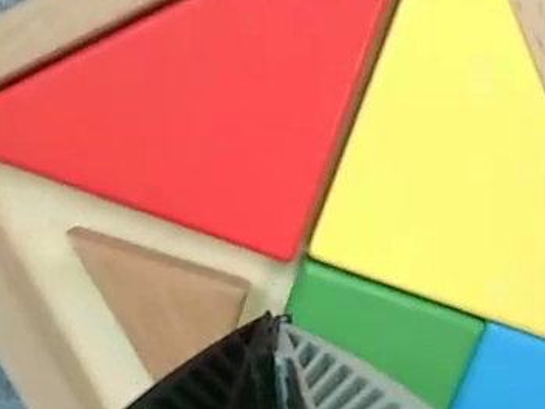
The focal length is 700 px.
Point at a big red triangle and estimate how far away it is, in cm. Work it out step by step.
Pixel: (203, 112)
Opposite edges: (175, 1), (300, 245)
Span in the image = sqrt((300 - 175)^2 + (245 - 1)^2) = 274 px
Real span: about 4.6 cm
Depth = focal length * real span / span in the image = 700 * 4.6 / 274 = 11.8 cm
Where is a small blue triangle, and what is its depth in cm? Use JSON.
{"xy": [536, 384], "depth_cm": 12.9}
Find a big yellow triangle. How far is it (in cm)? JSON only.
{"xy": [466, 189], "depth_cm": 12.2}
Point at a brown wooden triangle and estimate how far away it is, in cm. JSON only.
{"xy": [164, 298], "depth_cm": 12.9}
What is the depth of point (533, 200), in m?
0.12
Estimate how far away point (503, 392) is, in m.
0.13
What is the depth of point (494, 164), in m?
0.12
